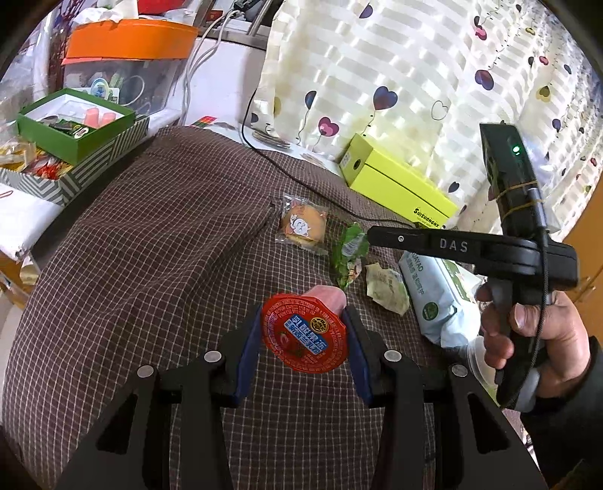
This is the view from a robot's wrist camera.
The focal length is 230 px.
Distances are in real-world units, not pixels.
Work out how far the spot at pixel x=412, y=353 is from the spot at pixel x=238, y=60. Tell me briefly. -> That's roughly 62.8 centimeters.
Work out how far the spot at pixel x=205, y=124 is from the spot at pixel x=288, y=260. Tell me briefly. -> That's roughly 38.1 centimeters.
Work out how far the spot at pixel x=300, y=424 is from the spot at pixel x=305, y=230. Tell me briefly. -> That's roughly 19.1 centimeters.
